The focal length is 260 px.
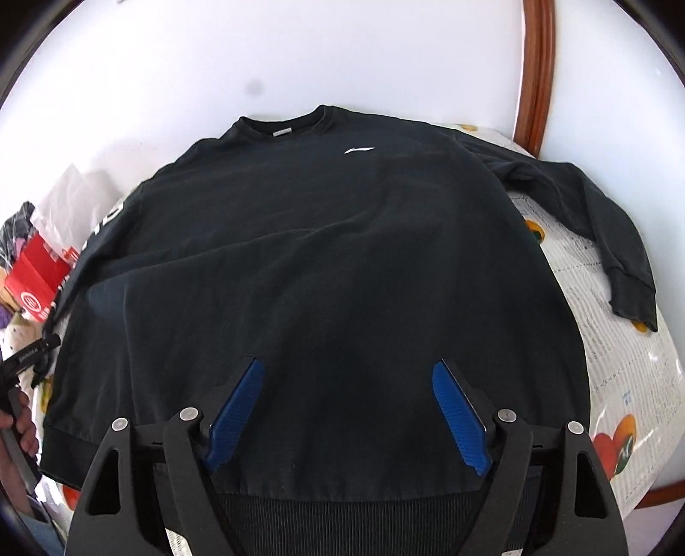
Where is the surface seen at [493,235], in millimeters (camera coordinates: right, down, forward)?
(123, -47, 196)

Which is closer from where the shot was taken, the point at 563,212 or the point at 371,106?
the point at 563,212

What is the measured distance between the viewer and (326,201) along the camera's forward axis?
25.4cm

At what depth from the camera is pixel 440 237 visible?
0.201 meters

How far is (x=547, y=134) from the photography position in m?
0.396

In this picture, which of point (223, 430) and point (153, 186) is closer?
point (223, 430)

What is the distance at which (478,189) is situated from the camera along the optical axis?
233mm

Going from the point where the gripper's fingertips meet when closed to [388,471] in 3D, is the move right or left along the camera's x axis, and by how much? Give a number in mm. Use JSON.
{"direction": "right", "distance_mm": 20}

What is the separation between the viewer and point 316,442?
0.122 meters

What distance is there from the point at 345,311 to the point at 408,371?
0.177 feet

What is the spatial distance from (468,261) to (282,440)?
0.570 ft

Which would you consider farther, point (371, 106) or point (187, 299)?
point (371, 106)

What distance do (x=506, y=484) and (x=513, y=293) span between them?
0.157 meters

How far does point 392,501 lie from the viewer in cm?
10.3

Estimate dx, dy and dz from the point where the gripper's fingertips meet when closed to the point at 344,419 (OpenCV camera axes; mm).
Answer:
(-2, 31, 0)

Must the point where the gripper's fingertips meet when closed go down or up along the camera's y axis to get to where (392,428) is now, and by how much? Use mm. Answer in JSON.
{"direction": "down", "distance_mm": 36}

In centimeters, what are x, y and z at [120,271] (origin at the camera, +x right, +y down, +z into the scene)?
(-26.1, -2.3, 22.3)

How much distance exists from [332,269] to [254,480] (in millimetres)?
146

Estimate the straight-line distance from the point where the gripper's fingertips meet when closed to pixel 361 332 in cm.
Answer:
3.3

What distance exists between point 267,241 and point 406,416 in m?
0.166

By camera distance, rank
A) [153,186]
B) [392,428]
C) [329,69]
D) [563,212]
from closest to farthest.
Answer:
1. [392,428]
2. [563,212]
3. [153,186]
4. [329,69]

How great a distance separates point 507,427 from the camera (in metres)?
0.060

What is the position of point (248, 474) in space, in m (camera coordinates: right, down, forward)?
(-0.053, 0.100, 0.112)

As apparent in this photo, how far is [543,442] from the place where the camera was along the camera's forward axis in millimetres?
53

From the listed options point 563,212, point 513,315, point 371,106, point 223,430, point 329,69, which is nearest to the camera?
point 223,430

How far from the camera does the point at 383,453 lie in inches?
4.64

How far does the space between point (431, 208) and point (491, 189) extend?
0.073m
